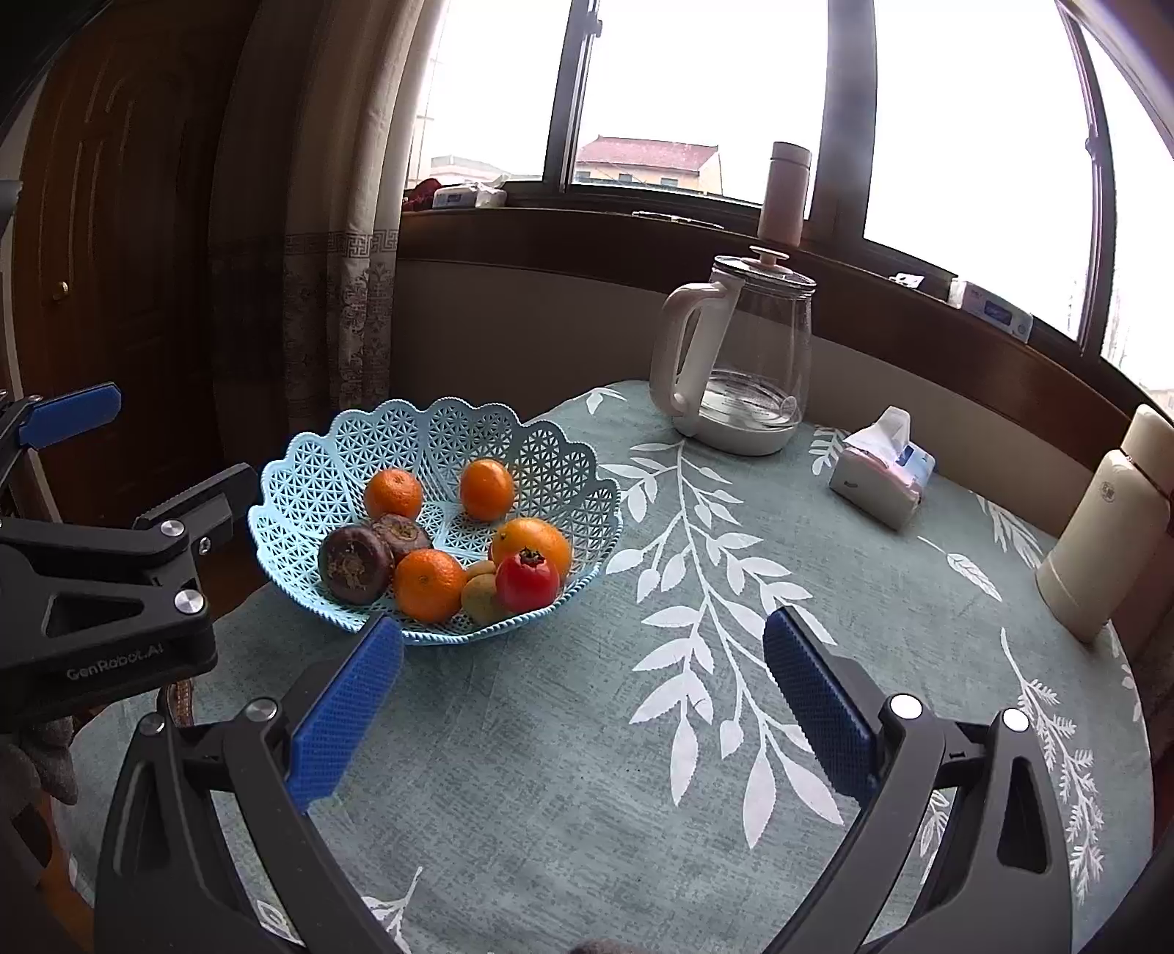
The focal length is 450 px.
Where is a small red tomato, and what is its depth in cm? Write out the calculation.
Location: (527, 577)
Endpoints: (496, 588), (557, 571)
Span in the image = √((557 - 496)² + (588 - 571)²) = 63 px
Actual span ≈ 2.9 cm
Depth = focal length × actual span / span in the image = 450 × 2.9 / 63 = 20.7 cm
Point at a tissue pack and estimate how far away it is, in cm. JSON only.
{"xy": [882, 472], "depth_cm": 35.7}
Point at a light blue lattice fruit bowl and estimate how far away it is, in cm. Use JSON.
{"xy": [312, 492], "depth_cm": 25.4}
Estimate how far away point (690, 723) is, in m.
0.20
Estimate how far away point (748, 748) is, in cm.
18.6
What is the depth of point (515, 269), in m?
0.74
